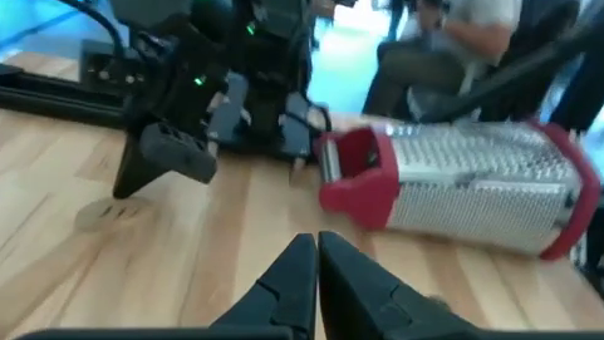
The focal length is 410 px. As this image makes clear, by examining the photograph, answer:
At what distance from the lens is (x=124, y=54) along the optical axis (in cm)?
30.1

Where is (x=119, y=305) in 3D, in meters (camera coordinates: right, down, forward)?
(-0.131, 0.098, 0.283)

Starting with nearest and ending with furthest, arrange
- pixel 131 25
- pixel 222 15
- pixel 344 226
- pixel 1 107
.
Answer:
pixel 131 25 → pixel 222 15 → pixel 344 226 → pixel 1 107

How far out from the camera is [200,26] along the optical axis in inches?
11.22

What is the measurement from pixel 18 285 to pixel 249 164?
0.860 ft

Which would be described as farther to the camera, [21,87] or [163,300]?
[21,87]

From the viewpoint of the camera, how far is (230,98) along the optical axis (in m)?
0.56

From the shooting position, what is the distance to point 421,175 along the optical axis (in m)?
0.39

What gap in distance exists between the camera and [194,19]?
27.3 centimetres

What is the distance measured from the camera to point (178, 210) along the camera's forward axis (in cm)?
38.6

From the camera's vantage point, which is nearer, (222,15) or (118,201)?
(222,15)

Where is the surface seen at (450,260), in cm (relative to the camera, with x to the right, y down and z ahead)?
(14.8, 9.1, 41.3)

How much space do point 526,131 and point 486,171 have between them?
91mm

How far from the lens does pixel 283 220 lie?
409 millimetres

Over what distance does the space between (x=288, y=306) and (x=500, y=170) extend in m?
0.39

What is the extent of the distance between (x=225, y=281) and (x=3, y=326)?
0.15m

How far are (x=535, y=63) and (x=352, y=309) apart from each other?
47.9 centimetres

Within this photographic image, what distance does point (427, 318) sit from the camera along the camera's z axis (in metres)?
0.06

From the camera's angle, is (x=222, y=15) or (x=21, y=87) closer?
(x=222, y=15)

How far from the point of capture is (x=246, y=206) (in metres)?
0.41

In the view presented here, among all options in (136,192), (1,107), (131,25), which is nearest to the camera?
(131,25)

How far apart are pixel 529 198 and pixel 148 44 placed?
0.37 m

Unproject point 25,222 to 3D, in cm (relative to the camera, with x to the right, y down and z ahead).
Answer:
(-23.3, 4.4, 32.8)
